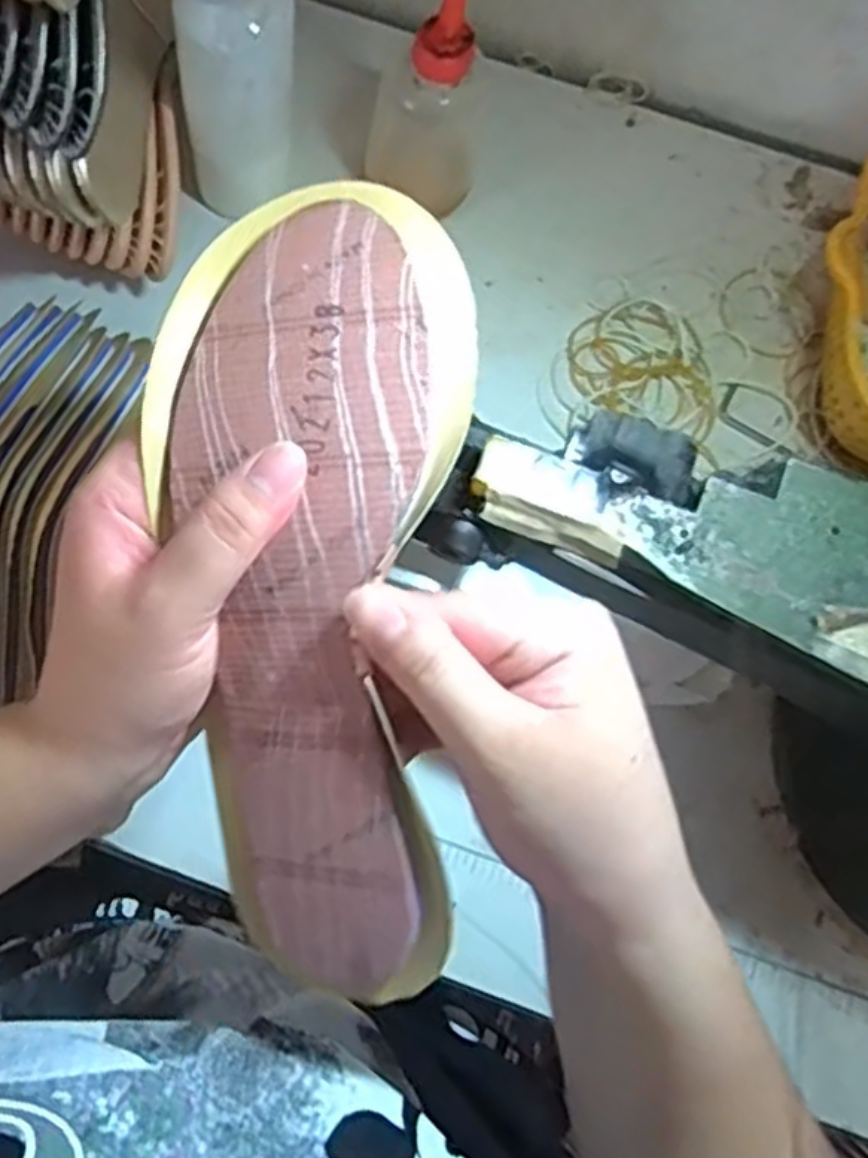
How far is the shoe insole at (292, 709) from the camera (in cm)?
28.0
